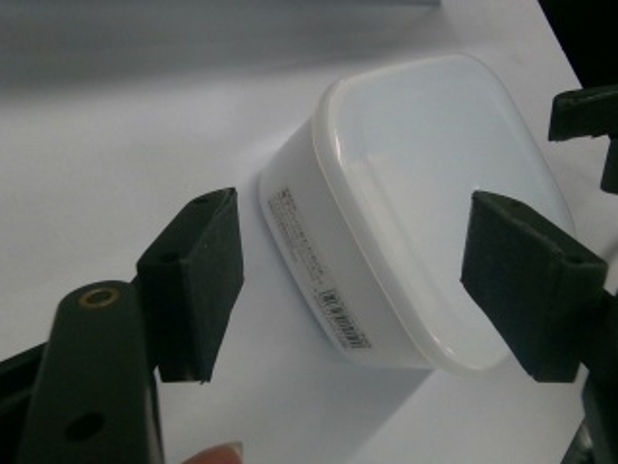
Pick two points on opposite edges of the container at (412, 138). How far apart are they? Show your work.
Real size ~ 10.7 cm
Edges: (348, 78), (490, 363)
Size in pixels = sqrt((490 - 348)**2 + (363 - 78)**2) = 318 px
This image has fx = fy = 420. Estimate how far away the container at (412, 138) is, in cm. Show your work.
Distance from the camera = focal length * real size / size in pixels = 420 * 10.7 / 318 = 14.1 cm
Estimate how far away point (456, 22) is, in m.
0.334
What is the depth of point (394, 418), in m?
0.189
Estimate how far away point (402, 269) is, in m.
0.132
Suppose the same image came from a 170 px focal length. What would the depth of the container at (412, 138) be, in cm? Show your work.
Distance from the camera = focal length * real size / size in pixels = 170 * 10.7 / 318 = 5.7 cm
